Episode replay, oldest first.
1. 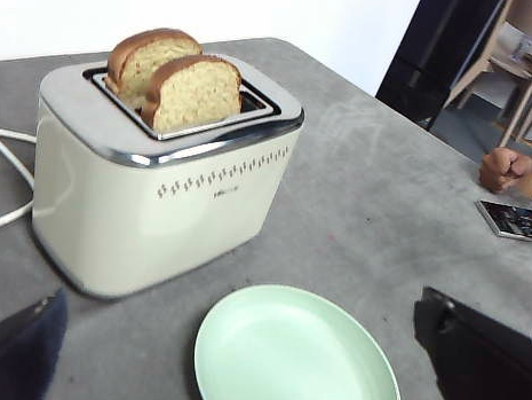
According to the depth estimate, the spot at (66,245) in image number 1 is 0.472 metres from the camera.
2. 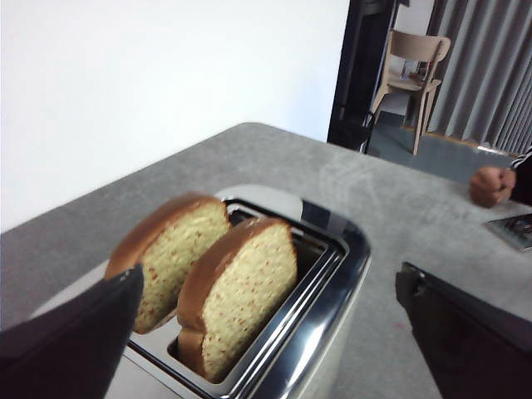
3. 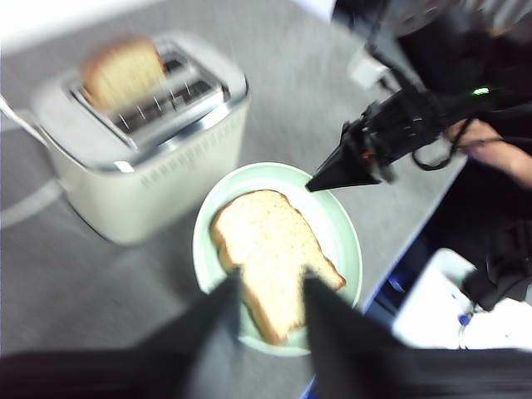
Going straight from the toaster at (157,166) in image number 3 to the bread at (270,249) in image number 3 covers 0.161 metres.
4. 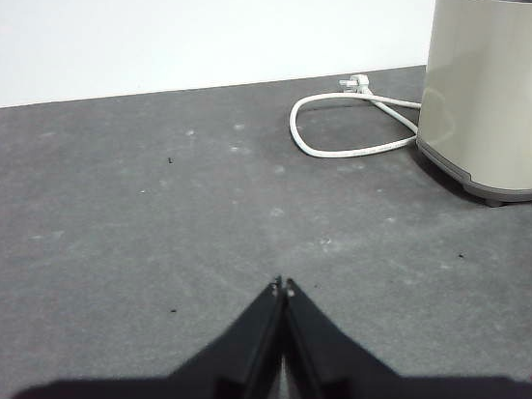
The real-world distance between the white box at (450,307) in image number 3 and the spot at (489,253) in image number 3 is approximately 0.103 metres.
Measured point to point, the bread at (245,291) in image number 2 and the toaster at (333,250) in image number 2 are 0.092 metres apart.
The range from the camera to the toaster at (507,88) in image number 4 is 0.333 metres.
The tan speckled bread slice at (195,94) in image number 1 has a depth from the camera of 0.458 metres.
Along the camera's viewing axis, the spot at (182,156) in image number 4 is 0.521 metres out.
